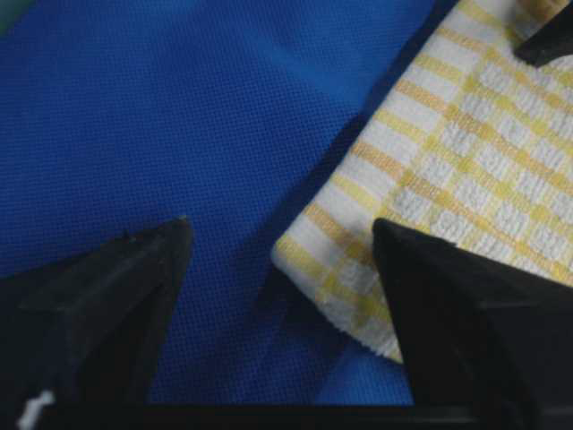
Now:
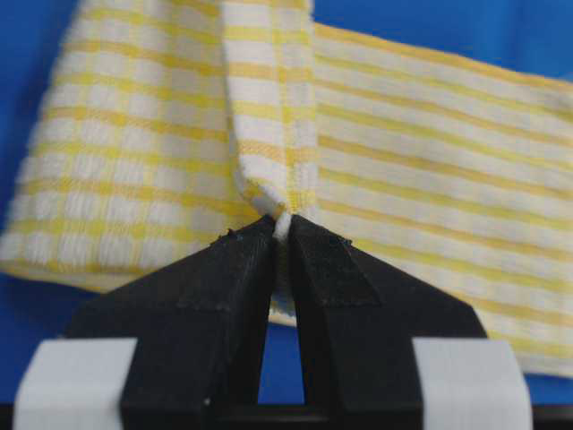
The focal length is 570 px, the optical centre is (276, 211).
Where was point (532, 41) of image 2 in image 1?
out of view
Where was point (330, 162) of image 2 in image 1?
out of view
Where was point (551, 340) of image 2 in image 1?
out of view
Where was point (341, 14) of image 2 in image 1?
out of view
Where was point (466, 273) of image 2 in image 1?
out of view
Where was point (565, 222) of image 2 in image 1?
out of view
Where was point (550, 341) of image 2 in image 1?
out of view
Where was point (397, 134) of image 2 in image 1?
out of view
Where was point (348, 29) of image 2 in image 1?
out of view
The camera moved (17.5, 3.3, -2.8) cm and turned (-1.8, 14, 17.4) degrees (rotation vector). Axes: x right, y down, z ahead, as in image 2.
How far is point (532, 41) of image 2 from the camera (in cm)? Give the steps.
In image 1: out of view, so can't triangulate
Depth by eye ~ 27.0 cm
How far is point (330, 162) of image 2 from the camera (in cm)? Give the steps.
In image 1: out of view, so can't triangulate
Depth by eye ~ 22.9 cm
